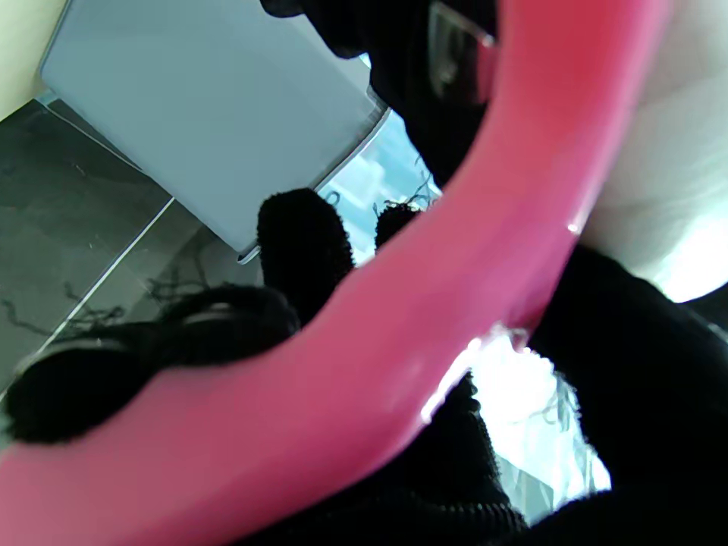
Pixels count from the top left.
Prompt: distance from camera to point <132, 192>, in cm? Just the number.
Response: 48.5

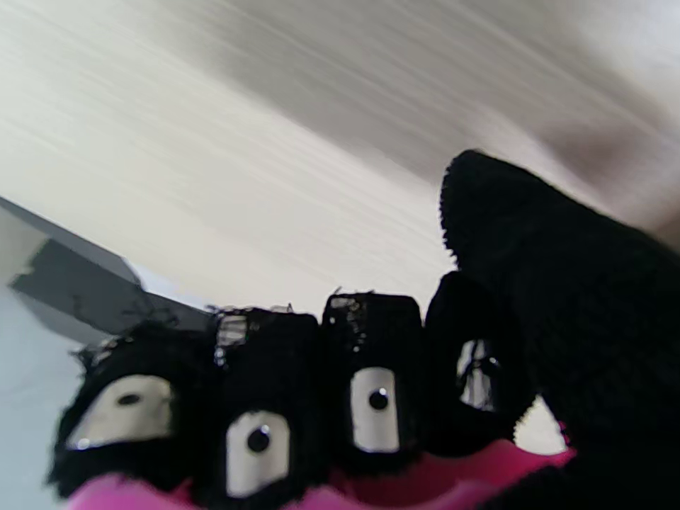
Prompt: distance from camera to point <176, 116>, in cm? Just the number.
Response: 14.7

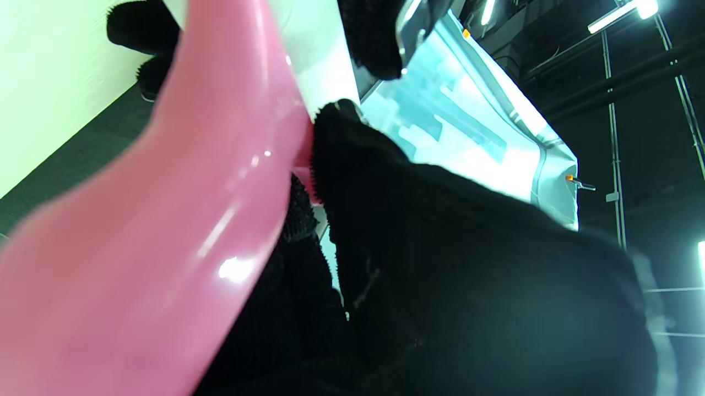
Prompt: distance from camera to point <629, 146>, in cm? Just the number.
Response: 215.0

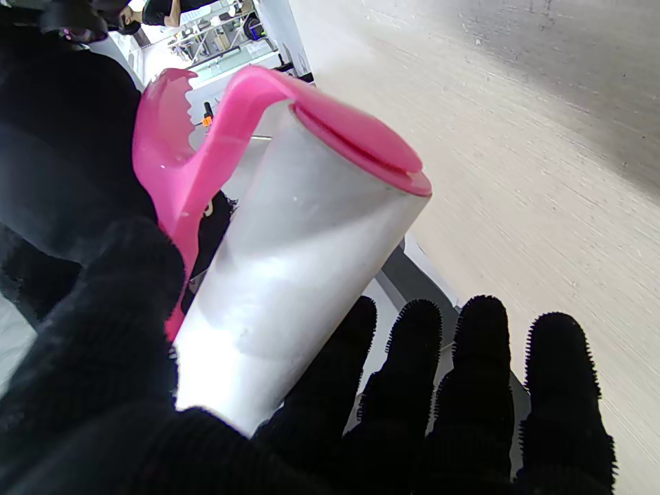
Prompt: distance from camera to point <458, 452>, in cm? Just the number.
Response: 8.5

